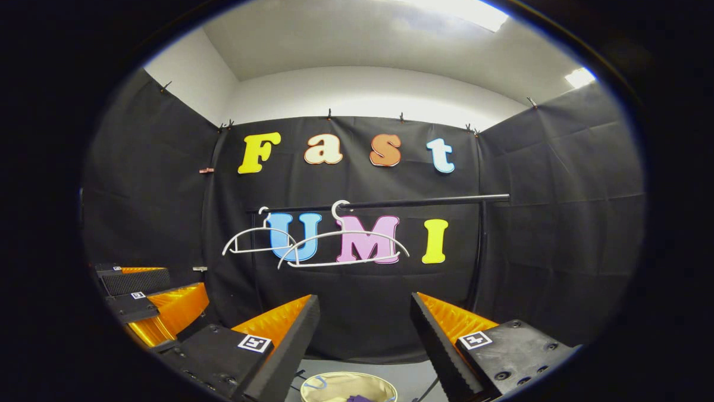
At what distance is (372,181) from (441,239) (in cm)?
57.6

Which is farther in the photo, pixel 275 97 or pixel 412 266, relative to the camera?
pixel 275 97

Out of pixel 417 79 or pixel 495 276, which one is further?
pixel 417 79

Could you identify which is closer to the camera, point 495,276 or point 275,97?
point 495,276

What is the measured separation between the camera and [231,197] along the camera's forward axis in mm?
1008

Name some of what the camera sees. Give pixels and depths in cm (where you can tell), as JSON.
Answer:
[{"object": "black rail", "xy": [409, 202], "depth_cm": 42.7}, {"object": "round cream laundry hamper", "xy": [313, 394]}]

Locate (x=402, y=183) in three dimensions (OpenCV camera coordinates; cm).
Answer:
(27.1, -12.3, 111.4)

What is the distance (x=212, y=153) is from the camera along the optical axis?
3.281ft

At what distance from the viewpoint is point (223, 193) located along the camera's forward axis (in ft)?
3.265

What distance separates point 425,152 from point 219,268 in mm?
1583

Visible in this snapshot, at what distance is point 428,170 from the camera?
44.72 inches

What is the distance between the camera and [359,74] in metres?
1.577

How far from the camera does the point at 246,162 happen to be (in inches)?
41.43

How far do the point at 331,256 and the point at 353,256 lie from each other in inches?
4.78

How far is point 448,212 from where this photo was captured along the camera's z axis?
43.24 inches

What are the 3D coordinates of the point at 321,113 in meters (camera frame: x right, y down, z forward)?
(-0.267, -0.734, 1.259)

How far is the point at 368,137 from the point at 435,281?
111.1cm

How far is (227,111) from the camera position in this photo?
3.991 feet
